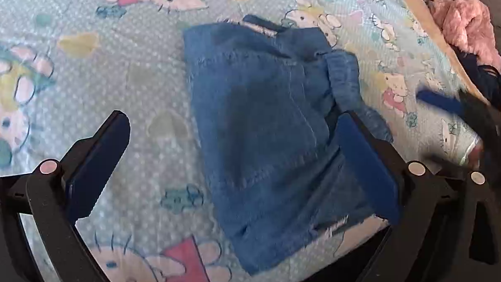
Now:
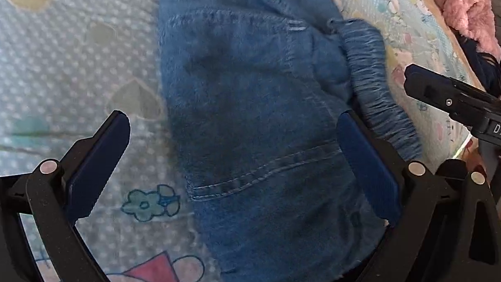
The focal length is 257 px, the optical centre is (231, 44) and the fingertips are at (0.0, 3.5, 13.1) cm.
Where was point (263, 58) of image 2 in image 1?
[269, 86]
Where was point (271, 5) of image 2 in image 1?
[272, 46]
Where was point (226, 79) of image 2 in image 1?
[240, 104]
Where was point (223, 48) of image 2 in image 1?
[239, 80]
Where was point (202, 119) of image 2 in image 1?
[220, 135]
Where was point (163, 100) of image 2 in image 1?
[189, 124]
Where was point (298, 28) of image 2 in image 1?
[292, 63]
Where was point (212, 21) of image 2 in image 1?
[230, 59]
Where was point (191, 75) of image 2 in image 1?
[216, 102]
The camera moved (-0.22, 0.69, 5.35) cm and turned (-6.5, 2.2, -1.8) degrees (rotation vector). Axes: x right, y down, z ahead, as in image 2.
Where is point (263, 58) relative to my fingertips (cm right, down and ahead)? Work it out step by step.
Match in image 1: (269, 86)
Lens distortion: small
Corrected for the turn = (269, 86) rotated by (6.5, -2.2, 1.8) degrees = (258, 57)
Disparity in x = 258 - 263 = -5 px, too small to triangulate
Depth by eye ~ 14.6 cm
Right of the camera = (x - centre x) * depth / focal length = (263 - 231) * 14.6 / 257 = 1.8 cm
Down from the camera = (y - centre y) * depth / focal length = (58 - 44) * 14.6 / 257 = 0.8 cm
Offset = (right, down, depth) - fingertips = (1.8, 0.8, 14.6) - (0.0, 3.5, 13.1) = (1.8, -2.7, 1.5) cm
Between the fingers? no
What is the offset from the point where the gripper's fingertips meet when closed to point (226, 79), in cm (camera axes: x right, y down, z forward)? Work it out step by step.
Match in image 1: (240, 104)
Lens distortion: small
Corrected for the turn = (240, 104) rotated by (6.5, -2.2, 1.8) degrees = (229, 74)
Disparity in y = 74 - 79 = -5 px, too small to triangulate
Depth by eye ~ 13.2 cm
Right of the camera = (x - centre x) * depth / focal length = (226 - 231) * 13.2 / 257 = -0.3 cm
Down from the camera = (y - centre y) * depth / focal length = (79 - 44) * 13.2 / 257 = 1.8 cm
Offset = (right, down, depth) - fingertips = (-0.3, 1.8, 13.2) - (0.0, 3.5, 13.1) = (-0.3, -1.7, 0.1) cm
Between the fingers? maybe
